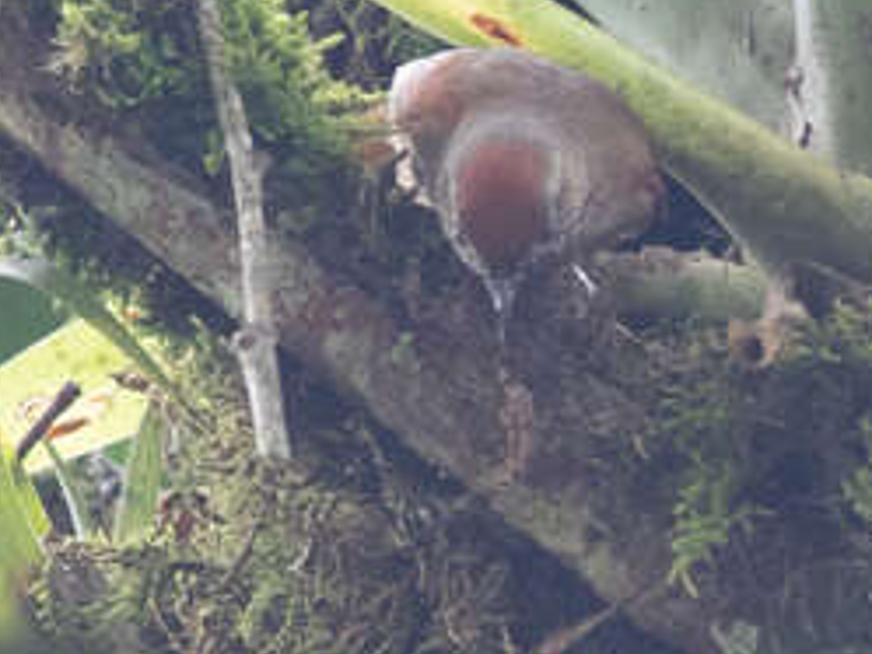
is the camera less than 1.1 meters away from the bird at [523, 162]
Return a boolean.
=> True
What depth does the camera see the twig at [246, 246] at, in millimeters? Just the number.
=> 650
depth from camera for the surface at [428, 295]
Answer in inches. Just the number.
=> 27.0
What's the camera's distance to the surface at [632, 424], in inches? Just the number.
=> 26.7
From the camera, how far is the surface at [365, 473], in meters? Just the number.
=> 0.699
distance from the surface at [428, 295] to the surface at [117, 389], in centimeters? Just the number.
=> 18.1
